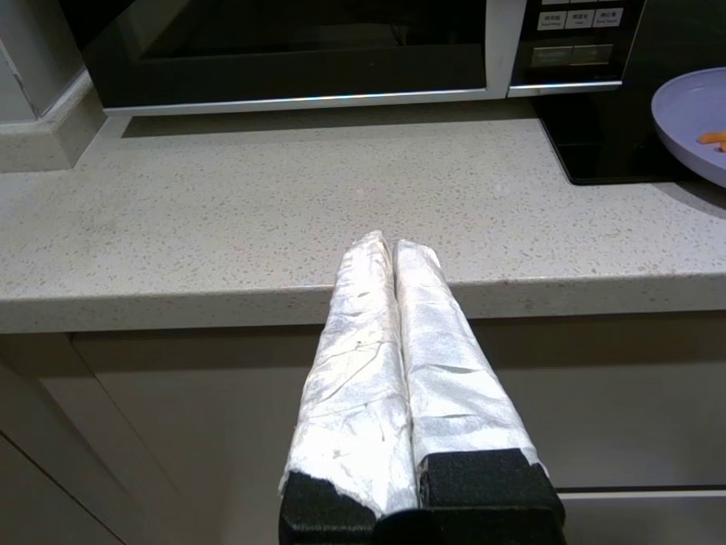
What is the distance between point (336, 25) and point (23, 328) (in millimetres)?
353

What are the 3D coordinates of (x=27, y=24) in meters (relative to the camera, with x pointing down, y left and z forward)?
(-0.223, 0.302, 0.457)

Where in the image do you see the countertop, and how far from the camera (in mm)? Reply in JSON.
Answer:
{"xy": [226, 204], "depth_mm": 423}

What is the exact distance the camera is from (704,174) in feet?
1.300

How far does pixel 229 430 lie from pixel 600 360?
1.099ft

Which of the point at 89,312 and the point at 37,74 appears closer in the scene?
the point at 89,312

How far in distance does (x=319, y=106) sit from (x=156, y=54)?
0.154 meters

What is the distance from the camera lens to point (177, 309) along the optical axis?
1.218 ft

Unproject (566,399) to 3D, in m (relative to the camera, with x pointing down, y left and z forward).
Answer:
(0.107, -0.171, 0.445)

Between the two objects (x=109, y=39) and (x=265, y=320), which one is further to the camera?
(x=109, y=39)

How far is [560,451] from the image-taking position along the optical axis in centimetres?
50.5

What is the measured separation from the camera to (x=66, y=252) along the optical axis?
392mm

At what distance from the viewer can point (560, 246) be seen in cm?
37.2

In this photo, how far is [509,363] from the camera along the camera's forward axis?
16.29 inches

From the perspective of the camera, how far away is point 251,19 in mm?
447

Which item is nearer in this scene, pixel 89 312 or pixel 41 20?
pixel 89 312

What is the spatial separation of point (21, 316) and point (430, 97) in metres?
0.384

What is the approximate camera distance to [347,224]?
0.398 m
